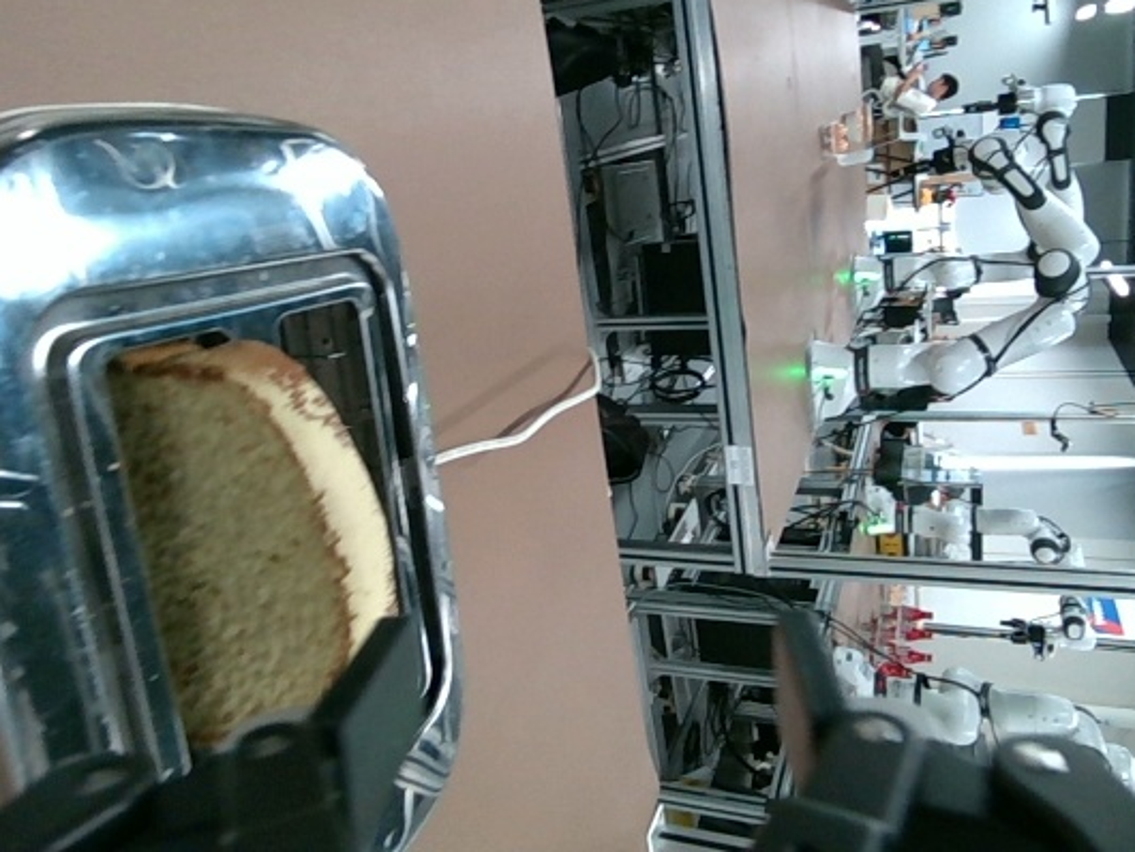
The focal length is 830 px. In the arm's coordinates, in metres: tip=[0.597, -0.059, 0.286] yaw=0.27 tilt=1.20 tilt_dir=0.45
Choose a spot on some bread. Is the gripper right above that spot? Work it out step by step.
Bread: pixel (245, 542)
Spot straight below the gripper: (256, 602)
Error right in the picture ≈ -0.002 m
Error up in the picture ≈ 0.014 m
Picture right, in the arm's axes = (cos(yaw), sin(yaw)) = (cos(0.27), sin(0.27)) = (0.964, 0.267)
Picture up, in the arm's axes = (-sin(yaw), cos(yaw)) = (-0.267, 0.964)
Move = error right × picture right + error up × picture up = -0.002 × (0.964, 0.267) + 0.014 × (-0.267, 0.964) = (-0.006, 0.013) m
Goal = tip + move = (0.597, -0.059) + (-0.006, 0.013) = (0.591, -0.046) m
Length of the move = √((-0.006)² + 0.013²) = 0.014 m
Lined up (within 0.02 m)? 0.014 < 0.02, so yes
